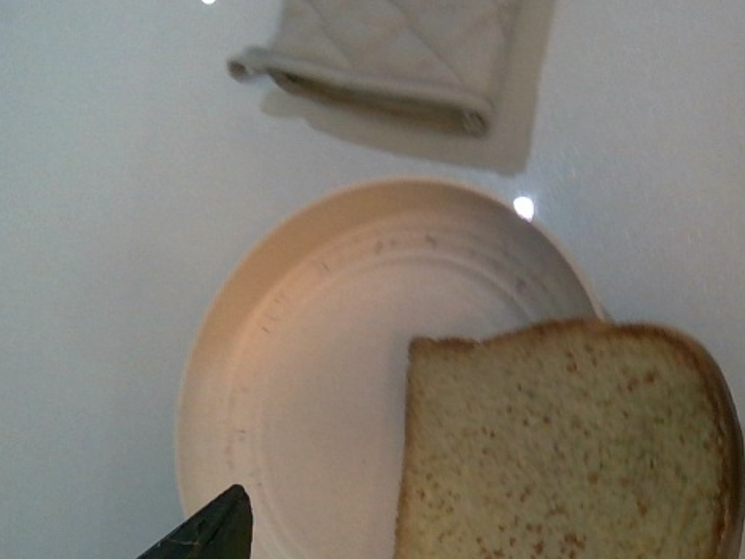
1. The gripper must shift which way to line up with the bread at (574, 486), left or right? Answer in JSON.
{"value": "right"}
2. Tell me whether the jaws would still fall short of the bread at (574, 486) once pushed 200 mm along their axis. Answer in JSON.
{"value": false}
